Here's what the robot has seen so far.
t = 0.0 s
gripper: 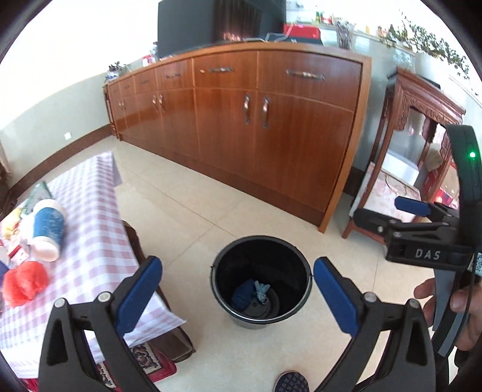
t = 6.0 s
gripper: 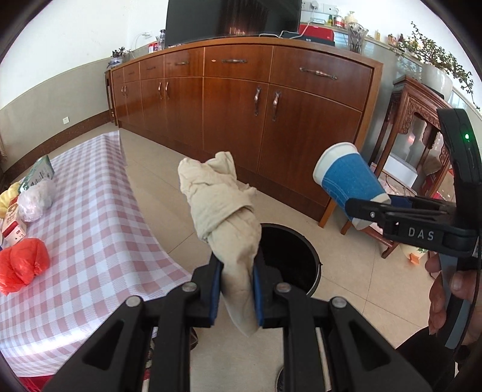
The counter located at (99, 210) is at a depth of 8.0 in.
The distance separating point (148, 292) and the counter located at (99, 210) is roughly 5.6 in.
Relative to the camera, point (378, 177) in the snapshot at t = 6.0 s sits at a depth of 22.3 in.
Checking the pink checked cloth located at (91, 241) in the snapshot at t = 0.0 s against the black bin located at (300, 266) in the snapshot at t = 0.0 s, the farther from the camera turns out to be the black bin.
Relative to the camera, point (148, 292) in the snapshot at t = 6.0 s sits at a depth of 5.6 in.
